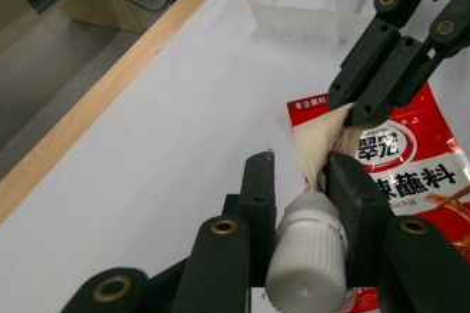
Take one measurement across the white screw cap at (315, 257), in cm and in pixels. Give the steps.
Actual span ≈ 1.8 cm
Endpoints: (273, 257), (343, 257)
Span in the image = 343 − 273 = 70 px
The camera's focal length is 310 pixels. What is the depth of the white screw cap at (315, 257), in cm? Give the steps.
Depth = focal length × actual span / span in the image = 310 × 1.8 / 70 = 8.0 cm
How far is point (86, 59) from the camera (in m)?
1.574
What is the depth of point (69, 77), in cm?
151.5
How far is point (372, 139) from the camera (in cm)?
32.8
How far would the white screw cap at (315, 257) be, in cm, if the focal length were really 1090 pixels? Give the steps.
Depth = focal length × actual span / span in the image = 1090 × 1.8 / 70 = 28.0 cm
